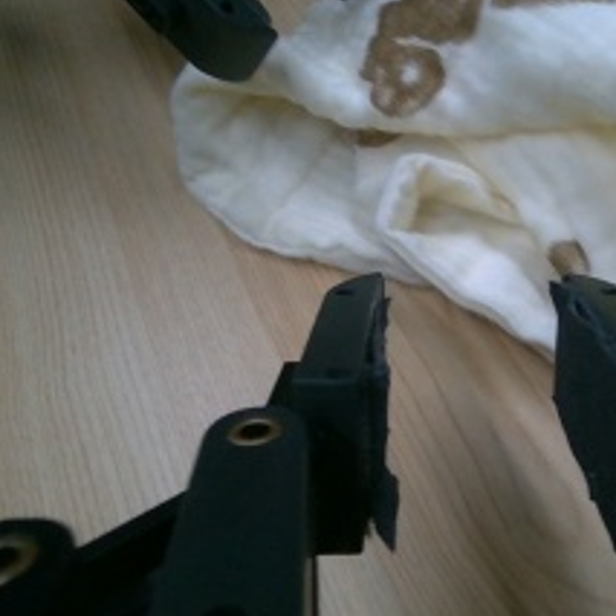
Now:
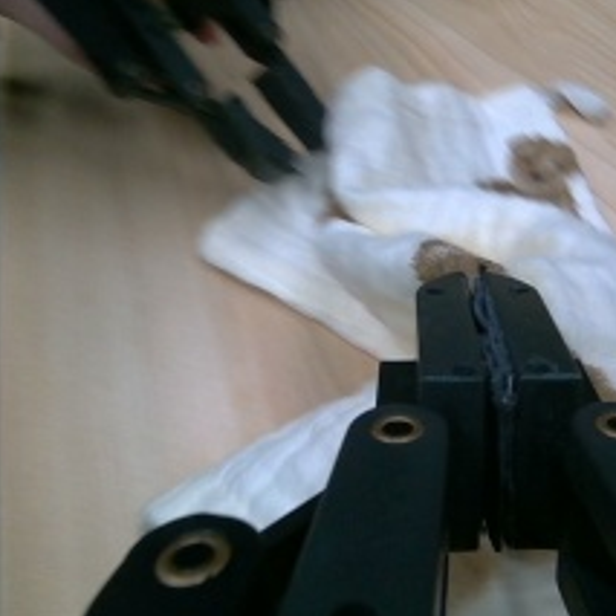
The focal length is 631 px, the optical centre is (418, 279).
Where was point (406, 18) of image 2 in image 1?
out of view
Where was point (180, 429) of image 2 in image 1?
[201, 405]
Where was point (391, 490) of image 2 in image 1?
on the gripper
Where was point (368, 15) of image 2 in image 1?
out of view
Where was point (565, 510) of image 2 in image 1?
on the gripper
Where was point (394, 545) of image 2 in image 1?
on the gripper
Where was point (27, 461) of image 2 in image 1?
out of view
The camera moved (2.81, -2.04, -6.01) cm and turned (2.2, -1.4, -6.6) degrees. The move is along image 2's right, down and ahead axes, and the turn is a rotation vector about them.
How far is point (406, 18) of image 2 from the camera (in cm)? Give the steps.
Match in image 1: out of view, so can't triangulate
Depth ≈ 35.1 cm
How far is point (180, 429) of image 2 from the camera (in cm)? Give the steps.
Match in image 1: (201, 405)
Lens distortion: small
Without the rotation = (201, 405) rotated by (-2.2, 1.4, 6.6) degrees = (202, 404)
Parallax in y = 404 - 429 = -25 px
Pixels from centre = 404 - 279 = 125 px
Depth = (focal length × move down - pixels from centre × move ahead) / parallax = (631 × (-2.04) - 125 × (-6.01)) / (-25) = (-1287.24 - (-751.25)) / (-25) = -535.99 / (-25) = 21.4 cm
